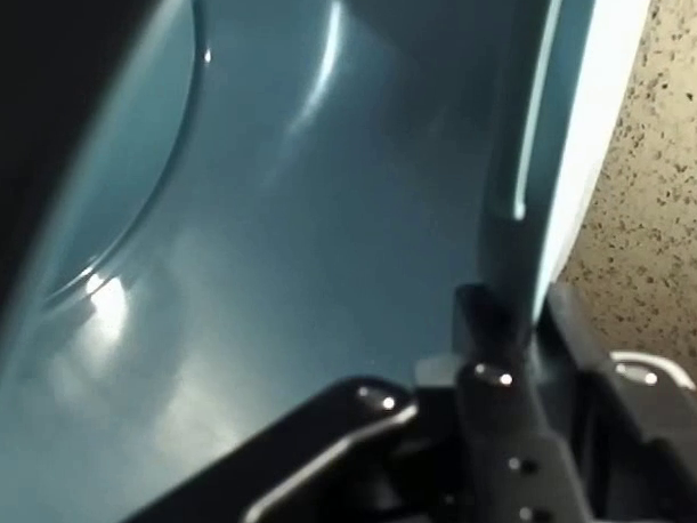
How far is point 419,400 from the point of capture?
0.13 m

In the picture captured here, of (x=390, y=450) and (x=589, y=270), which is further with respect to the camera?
(x=589, y=270)

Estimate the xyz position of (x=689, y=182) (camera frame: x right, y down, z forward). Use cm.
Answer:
(17.4, -4.1, 42.3)

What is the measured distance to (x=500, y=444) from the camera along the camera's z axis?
0.10 meters

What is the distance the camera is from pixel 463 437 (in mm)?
106

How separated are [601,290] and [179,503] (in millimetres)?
410

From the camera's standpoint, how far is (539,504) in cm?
9.1

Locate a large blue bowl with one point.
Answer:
(308, 224)

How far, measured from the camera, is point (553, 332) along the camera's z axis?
0.498ft

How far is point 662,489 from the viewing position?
0.10 metres

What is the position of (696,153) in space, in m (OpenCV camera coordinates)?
(0.174, -0.054, 0.415)

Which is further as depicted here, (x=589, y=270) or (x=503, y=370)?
(x=589, y=270)

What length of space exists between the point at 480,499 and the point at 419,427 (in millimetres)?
31

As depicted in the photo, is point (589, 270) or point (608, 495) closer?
point (608, 495)

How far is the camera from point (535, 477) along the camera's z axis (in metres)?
0.10

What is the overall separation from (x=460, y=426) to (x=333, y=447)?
1.7 centimetres

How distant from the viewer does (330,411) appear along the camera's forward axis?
0.12 metres
